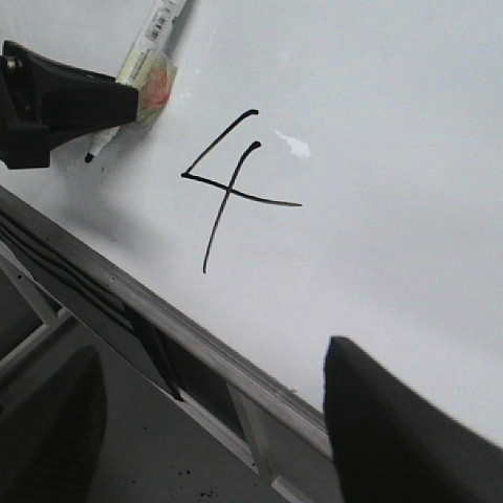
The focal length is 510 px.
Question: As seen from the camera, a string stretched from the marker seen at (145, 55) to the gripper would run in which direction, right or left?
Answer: right

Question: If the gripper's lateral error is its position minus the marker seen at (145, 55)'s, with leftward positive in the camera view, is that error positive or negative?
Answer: negative

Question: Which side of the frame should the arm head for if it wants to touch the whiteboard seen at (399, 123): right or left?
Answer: right

